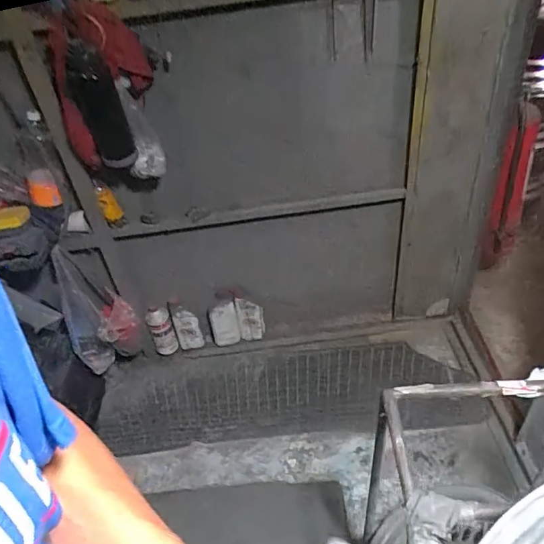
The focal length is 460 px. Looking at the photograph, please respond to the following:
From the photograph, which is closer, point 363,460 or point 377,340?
point 363,460

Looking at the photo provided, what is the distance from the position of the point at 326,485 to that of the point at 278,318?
57.8 centimetres

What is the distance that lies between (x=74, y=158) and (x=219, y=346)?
0.80 m

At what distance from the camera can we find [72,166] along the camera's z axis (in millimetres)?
1210

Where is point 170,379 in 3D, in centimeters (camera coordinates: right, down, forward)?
(-35.3, 37.4, 160.7)

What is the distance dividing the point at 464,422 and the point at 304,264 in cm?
69.2

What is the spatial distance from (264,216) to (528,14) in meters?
0.83

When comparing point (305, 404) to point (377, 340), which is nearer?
point (305, 404)

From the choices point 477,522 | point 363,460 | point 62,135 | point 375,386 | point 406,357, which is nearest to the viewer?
point 477,522

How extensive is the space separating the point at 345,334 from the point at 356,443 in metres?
0.42

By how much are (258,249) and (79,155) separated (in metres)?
0.63

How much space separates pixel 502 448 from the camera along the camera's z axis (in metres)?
1.34

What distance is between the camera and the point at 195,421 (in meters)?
1.50

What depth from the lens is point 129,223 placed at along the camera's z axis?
134.5 cm

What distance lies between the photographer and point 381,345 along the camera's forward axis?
1676 mm

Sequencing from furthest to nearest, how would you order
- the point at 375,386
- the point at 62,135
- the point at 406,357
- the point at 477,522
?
the point at 406,357 > the point at 375,386 > the point at 62,135 > the point at 477,522

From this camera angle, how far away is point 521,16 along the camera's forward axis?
1039 millimetres

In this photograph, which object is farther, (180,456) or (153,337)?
(153,337)

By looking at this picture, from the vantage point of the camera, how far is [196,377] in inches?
63.48

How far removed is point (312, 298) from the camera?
1644 millimetres

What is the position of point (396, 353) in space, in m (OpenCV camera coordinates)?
(0.445, 0.291, 1.663)

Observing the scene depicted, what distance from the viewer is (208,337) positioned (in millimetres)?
1660

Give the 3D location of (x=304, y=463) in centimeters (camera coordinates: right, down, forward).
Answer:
(9.5, 56.3, 136.1)
